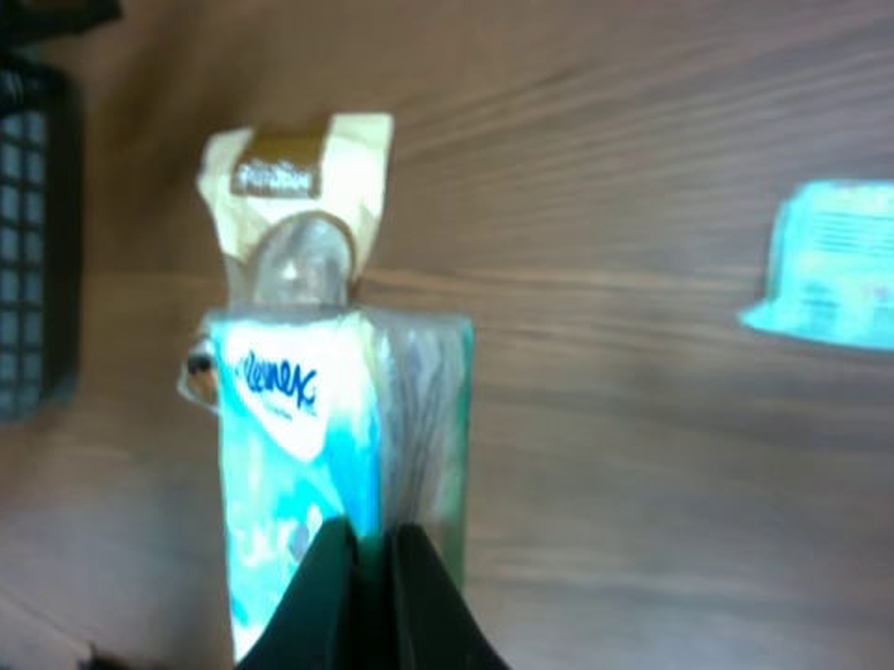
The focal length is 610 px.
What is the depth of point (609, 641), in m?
0.343
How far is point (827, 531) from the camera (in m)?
0.292
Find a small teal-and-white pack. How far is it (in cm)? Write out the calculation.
Location: (883, 242)
Edges: (866, 346), (877, 181)
Size in the image = sqrt((877 - 866)**2 + (346 - 181)**2) = 165 px
Actual size ~ 7.3 cm
Depth = focal length * actual size / size in the image = 610 * 7.3 / 165 = 27.0 cm
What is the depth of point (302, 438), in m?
0.100
